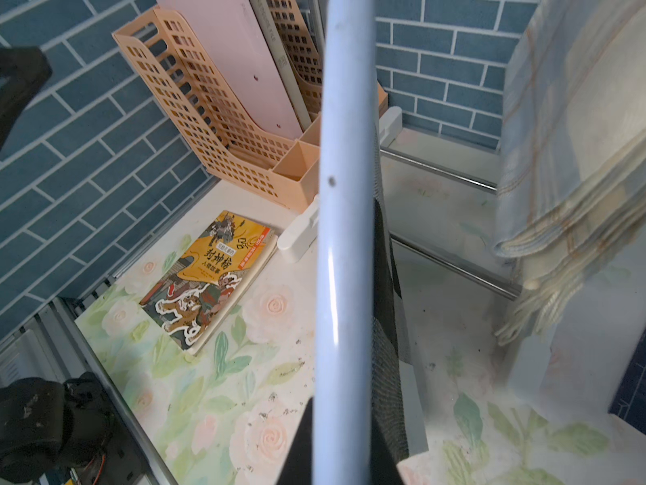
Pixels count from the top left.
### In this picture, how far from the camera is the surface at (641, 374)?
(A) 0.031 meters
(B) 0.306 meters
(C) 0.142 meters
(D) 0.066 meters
(B)

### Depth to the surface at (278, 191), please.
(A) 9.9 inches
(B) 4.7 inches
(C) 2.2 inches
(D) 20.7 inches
(D)

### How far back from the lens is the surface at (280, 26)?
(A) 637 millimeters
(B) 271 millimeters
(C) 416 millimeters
(A)

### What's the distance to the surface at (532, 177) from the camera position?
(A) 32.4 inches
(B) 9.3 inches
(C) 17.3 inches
(B)

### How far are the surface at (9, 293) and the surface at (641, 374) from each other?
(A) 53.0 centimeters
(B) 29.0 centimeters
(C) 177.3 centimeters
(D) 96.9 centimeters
(D)

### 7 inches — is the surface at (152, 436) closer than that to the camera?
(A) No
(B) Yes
(A)

